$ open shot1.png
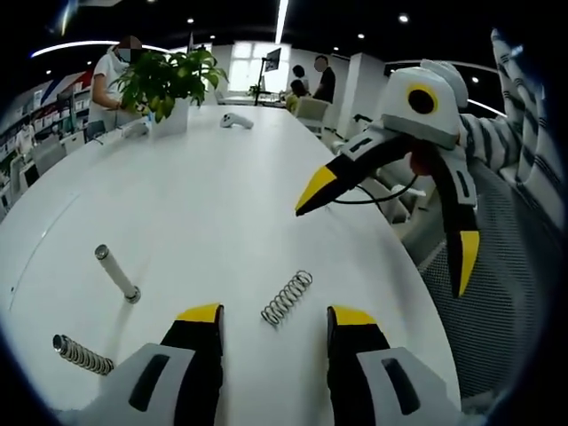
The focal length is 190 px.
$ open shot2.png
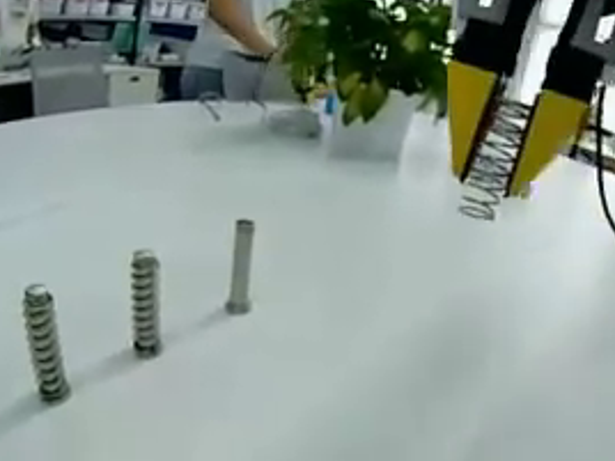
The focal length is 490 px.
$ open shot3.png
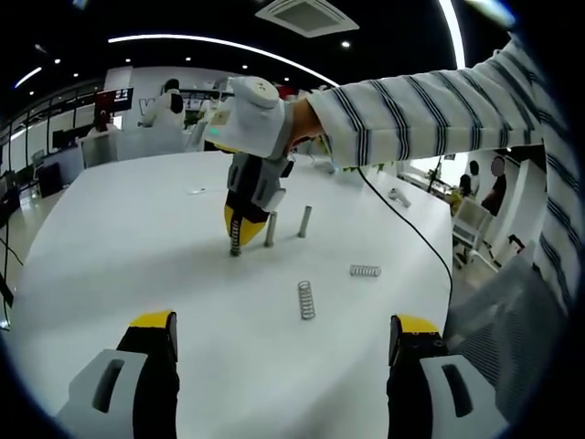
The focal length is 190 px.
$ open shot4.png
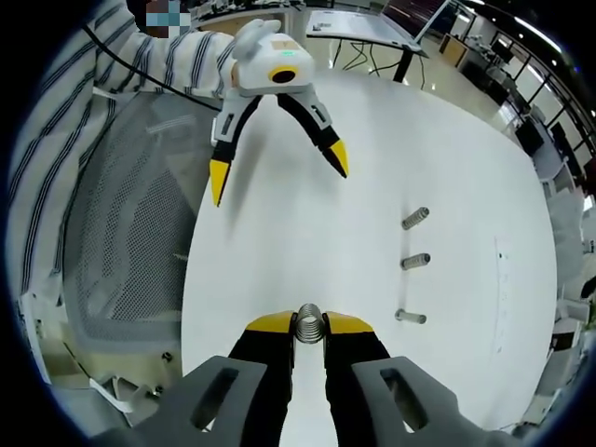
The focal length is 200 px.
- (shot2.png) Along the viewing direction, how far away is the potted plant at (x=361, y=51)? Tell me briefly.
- Estimated at 30.2 in.
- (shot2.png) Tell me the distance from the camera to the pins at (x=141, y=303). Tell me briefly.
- Roughly 9.5 in from the viewpoint.
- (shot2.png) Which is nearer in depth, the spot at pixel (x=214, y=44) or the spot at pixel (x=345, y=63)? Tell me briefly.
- The spot at pixel (x=345, y=63).
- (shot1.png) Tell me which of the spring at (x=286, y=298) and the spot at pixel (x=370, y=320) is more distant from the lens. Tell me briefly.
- It's the spring at (x=286, y=298).
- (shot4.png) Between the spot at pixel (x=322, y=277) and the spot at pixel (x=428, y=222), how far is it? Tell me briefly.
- Estimated: 7.7 in.
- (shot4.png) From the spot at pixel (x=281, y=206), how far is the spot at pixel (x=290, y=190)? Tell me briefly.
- Roughly 1.1 in in a straight line.
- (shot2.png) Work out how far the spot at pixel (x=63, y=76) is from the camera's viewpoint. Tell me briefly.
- Its depth is about 84.6 in.
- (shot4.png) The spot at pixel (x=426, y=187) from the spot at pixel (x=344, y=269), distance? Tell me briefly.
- Straight line: 8.3 in.
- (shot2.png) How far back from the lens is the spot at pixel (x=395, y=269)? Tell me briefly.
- Somewhere near 16.0 in.
